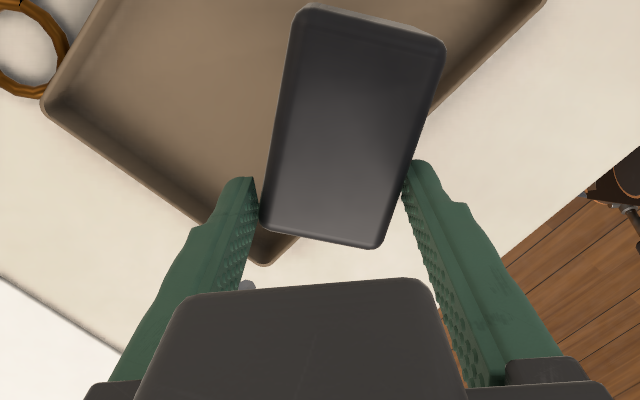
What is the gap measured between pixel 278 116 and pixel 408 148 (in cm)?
4.5

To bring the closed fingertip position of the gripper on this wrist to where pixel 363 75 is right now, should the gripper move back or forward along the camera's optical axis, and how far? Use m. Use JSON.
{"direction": "back", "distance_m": 0.040}

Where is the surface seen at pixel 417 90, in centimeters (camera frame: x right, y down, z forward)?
(3.1, -3.4, 13.1)

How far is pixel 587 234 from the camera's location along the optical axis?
3.757 ft

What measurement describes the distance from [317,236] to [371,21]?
2.99 inches

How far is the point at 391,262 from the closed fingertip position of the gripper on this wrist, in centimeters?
14.7

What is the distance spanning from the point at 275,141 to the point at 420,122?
0.048 metres

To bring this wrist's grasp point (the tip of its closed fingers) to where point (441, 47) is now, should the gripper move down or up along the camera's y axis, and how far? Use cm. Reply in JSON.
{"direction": "up", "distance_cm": 4.1}

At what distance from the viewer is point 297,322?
0.045 m

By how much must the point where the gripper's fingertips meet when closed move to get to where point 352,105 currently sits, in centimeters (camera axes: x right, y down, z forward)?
(0.7, -2.5, -3.5)

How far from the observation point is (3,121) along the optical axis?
25.4 centimetres

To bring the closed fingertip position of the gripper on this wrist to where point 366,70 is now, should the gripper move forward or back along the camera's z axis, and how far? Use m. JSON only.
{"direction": "back", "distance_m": 0.040}

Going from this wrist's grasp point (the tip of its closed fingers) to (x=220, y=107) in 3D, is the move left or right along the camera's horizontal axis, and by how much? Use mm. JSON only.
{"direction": "left", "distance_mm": 62}

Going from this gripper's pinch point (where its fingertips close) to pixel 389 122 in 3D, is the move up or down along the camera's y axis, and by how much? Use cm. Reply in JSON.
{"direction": "up", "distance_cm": 2.0}

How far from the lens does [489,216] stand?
0.916 ft

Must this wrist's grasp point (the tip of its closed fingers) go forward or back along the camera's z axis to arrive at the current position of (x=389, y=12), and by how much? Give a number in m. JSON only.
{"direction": "forward", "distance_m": 0.052}

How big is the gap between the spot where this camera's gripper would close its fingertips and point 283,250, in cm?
10.6

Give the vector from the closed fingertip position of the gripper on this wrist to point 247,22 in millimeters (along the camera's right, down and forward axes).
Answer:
(-42, -90, 55)

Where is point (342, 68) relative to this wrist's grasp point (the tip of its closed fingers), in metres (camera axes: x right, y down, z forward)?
(0.004, -0.035, -0.041)

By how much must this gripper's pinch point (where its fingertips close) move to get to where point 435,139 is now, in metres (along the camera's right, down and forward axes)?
(0.067, -0.032, 0.087)
